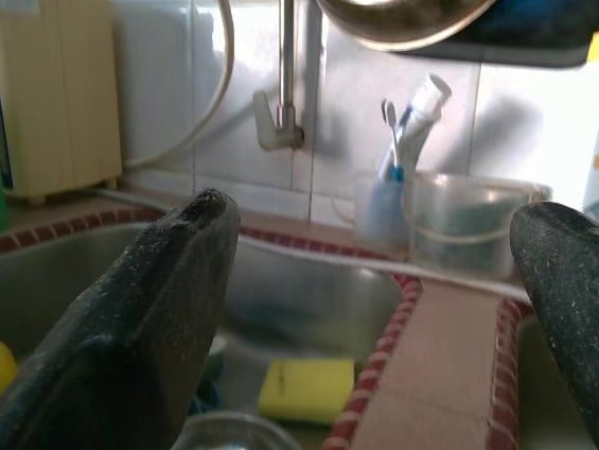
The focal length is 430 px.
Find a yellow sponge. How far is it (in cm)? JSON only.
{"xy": [302, 391], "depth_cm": 43.4}
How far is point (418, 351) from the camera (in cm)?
29.1
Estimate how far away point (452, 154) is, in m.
0.48
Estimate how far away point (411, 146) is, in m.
0.44
